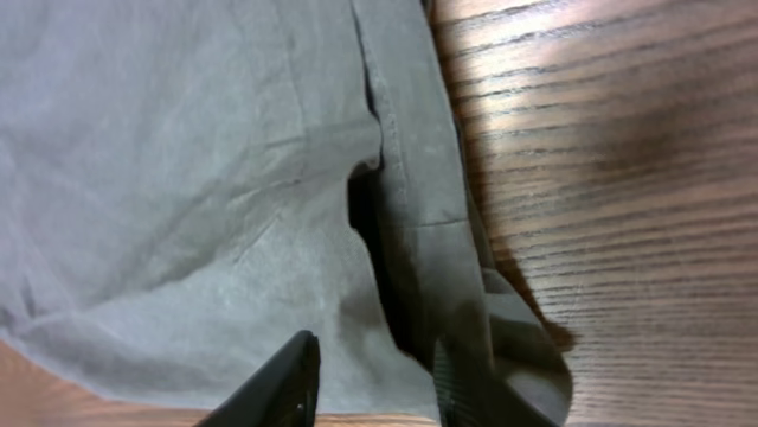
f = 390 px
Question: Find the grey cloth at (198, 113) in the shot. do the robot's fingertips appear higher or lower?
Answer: lower

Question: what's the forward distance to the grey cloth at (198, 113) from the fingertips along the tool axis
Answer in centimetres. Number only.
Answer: 9.8

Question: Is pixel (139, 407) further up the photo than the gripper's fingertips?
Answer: no

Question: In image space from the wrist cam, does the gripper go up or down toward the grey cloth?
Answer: up

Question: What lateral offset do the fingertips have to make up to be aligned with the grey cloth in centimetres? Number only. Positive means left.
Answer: 7.8

